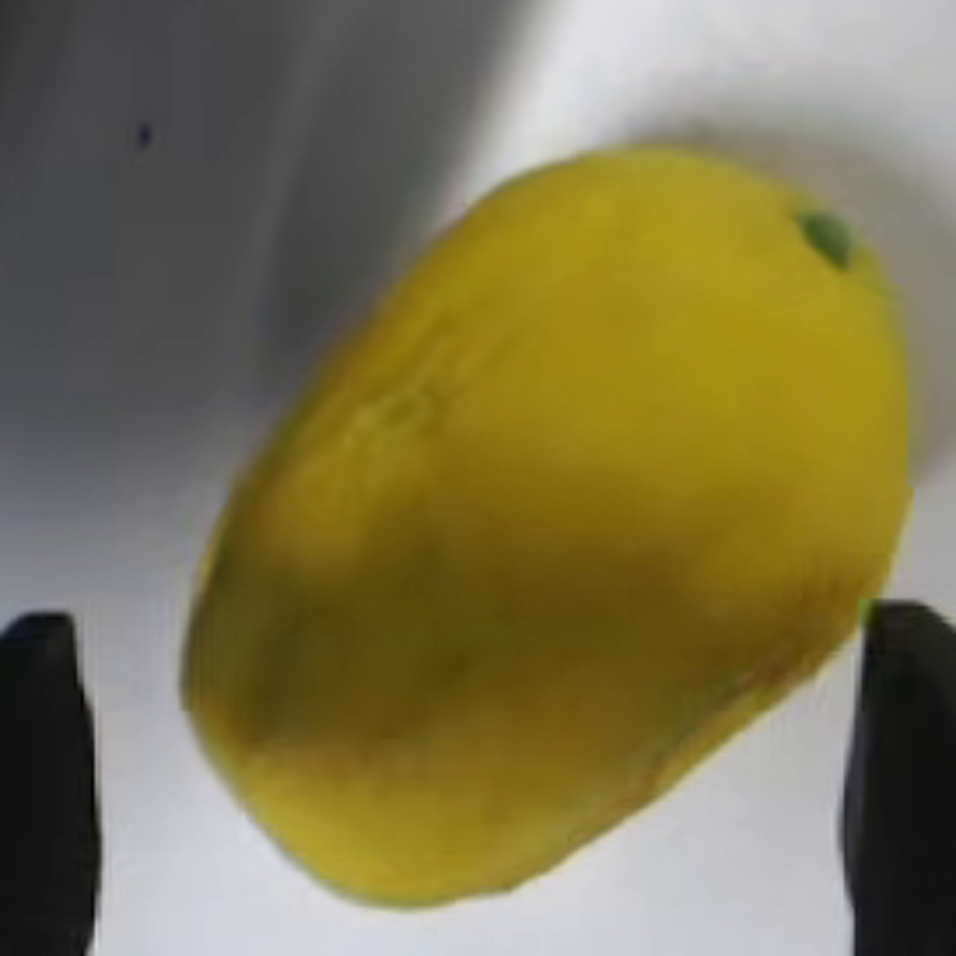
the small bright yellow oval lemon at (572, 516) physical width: 0.041 meters
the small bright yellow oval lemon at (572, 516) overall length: 0.065 meters
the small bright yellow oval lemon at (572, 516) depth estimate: 0.120 meters
